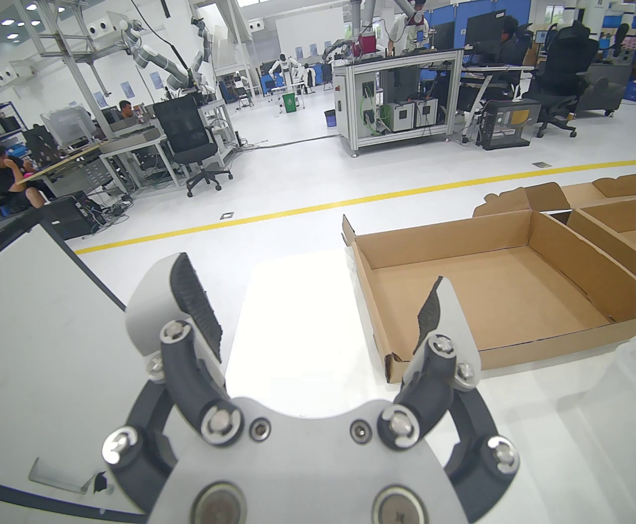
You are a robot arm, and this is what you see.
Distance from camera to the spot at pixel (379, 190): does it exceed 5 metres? No
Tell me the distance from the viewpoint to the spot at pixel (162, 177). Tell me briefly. Approximately 3.64 metres.
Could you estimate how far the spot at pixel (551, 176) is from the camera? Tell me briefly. Looks like 1.91 metres.
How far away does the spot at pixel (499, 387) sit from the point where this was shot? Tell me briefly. Somewhere near 0.25 metres.
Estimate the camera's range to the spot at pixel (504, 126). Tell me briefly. Close to 2.37 metres.
